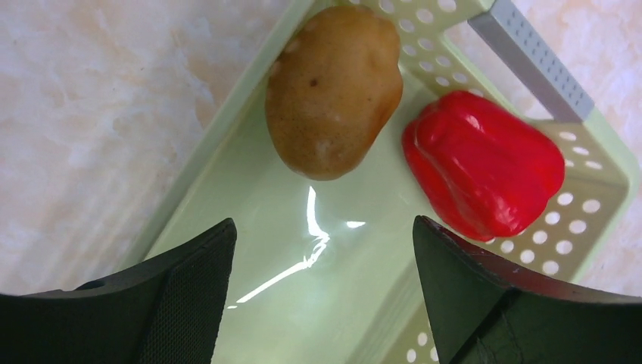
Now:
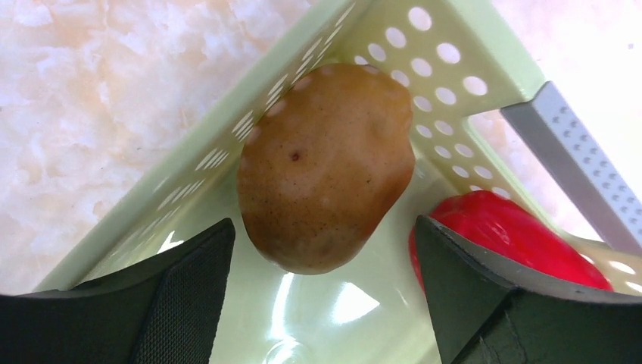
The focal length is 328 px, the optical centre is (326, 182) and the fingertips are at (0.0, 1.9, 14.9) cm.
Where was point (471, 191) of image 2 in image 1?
[448, 93]
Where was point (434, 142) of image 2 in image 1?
[418, 59]
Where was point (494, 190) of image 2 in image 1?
[469, 91]
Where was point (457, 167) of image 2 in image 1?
[439, 78]
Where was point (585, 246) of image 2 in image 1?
[541, 124]
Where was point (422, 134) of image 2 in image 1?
[408, 53]
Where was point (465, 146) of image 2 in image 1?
[444, 57]
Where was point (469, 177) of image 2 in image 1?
[449, 84]
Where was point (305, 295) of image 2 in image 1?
[328, 197]
